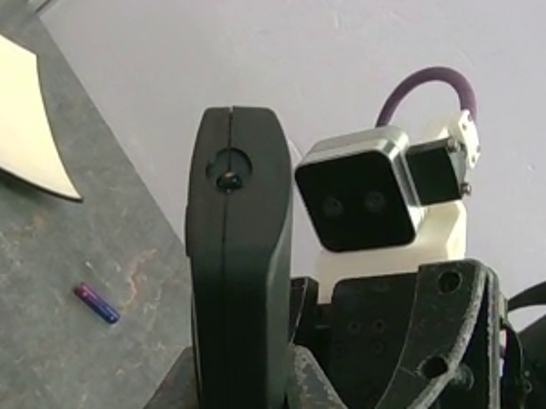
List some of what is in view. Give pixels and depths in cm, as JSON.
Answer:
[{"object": "black remote control", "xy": [241, 255], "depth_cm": 8.6}]

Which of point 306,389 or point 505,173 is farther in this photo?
point 505,173

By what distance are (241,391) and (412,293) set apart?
159 millimetres

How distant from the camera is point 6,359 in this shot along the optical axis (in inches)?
17.07

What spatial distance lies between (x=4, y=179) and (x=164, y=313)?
0.196m

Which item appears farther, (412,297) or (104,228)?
(104,228)

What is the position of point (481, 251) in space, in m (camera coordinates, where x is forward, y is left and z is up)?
(0.790, -0.230, -0.053)

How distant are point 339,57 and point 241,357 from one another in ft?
2.524

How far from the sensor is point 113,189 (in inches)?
29.82

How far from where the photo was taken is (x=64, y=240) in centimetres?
59.5

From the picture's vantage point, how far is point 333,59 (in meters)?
0.836

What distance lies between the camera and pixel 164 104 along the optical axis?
881 millimetres

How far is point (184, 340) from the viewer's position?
671mm

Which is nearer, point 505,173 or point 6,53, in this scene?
point 6,53

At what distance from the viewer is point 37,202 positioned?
596 mm

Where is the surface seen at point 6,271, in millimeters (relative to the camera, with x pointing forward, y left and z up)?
(494, 187, -47)

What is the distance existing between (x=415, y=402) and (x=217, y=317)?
130 mm

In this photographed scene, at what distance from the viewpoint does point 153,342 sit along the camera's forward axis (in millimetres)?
615
